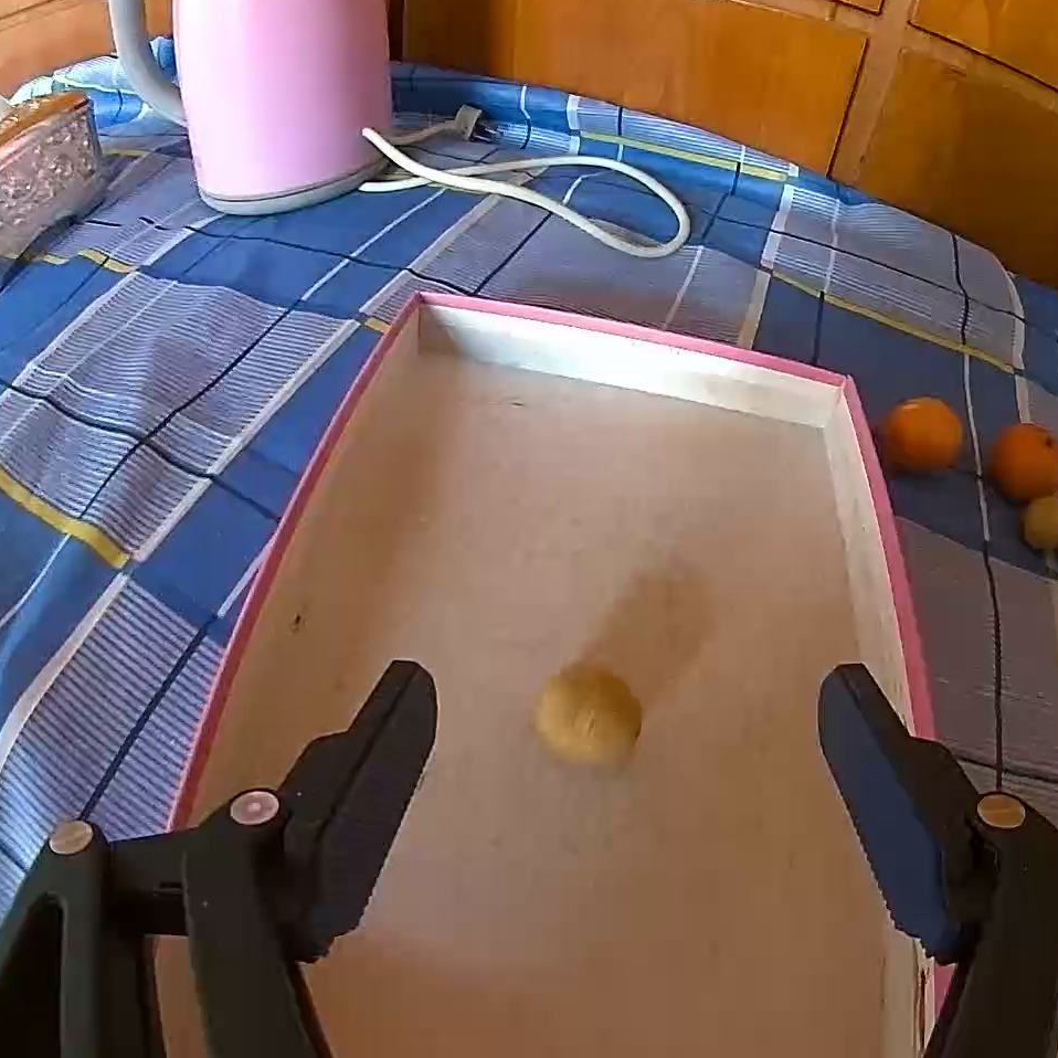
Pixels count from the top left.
If pixels are streamed from the bottom row upward, does the small pale yellow round fruit near (590, 716) arrive before the pink kettle?

yes

Sweeping a ruler's edge bottom-to-top across the picture, which object does it meet first, the pink kettle or the small pale yellow round fruit near (590, 716)?

the small pale yellow round fruit

With depth measured from the camera, does `depth(the pink kettle) < depth(the small pale yellow round fruit near (590, 716))` hold?

no

If a laser dot intended for the pink kettle fell on the small pale yellow round fruit near (590, 716), would the dot be off to the right or left of where it should be?

right

Which side of the image is free of the pink kettle, left or right?

right

